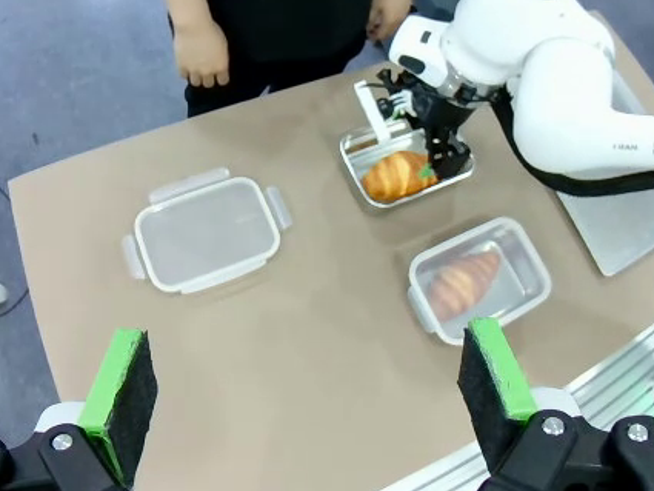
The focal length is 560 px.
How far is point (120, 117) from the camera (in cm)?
186.2
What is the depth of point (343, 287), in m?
0.76
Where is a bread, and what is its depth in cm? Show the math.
Pixel: (402, 174)
Endpoints: (388, 156), (406, 196)
Size in pixels = sqrt((406 - 388)^2 + (196 - 156)^2) = 44 px
True size: about 6.4 cm
Depth = focal length * true size / size in pixels = 560 * 6.4 / 44 = 81.5 cm
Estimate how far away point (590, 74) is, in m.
0.48
